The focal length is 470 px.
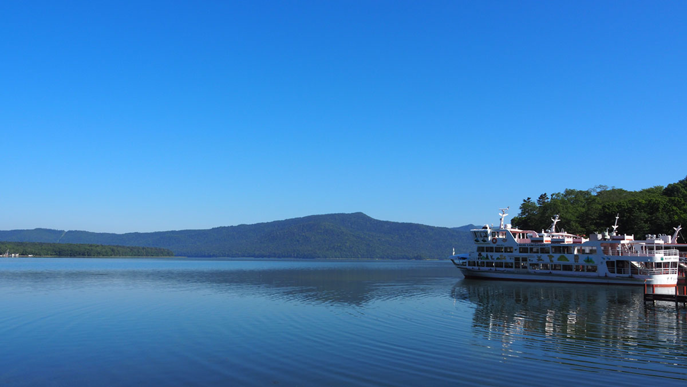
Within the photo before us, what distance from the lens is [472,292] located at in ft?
212

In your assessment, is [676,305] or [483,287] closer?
[676,305]

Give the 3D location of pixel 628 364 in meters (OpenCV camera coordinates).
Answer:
(13.86, 8.32, 22.92)

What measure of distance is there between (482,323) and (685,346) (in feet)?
42.2

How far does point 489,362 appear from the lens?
23.5 meters

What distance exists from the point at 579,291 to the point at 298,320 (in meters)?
45.7

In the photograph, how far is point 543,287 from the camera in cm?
7256

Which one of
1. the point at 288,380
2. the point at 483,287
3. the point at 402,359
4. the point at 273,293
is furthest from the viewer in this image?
the point at 483,287

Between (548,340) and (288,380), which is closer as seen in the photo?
(288,380)

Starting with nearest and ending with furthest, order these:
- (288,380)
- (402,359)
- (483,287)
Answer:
1. (288,380)
2. (402,359)
3. (483,287)

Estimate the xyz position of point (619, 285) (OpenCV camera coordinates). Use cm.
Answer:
(4322, 1438, 7388)

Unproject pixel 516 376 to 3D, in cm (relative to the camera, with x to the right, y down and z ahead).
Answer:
(766, 812, 2089)

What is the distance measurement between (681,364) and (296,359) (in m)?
19.0

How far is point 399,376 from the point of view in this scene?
2103 cm

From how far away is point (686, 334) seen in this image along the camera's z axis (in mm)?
31438

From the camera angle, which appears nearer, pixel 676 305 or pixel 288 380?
pixel 288 380

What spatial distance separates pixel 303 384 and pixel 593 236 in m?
69.9

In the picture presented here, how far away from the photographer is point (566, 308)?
46250mm

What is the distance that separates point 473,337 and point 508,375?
9537 mm

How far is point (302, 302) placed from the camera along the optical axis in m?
51.3

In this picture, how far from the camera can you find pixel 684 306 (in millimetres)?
47438

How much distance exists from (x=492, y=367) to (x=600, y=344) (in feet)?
32.2

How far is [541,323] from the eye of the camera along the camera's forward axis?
120 ft
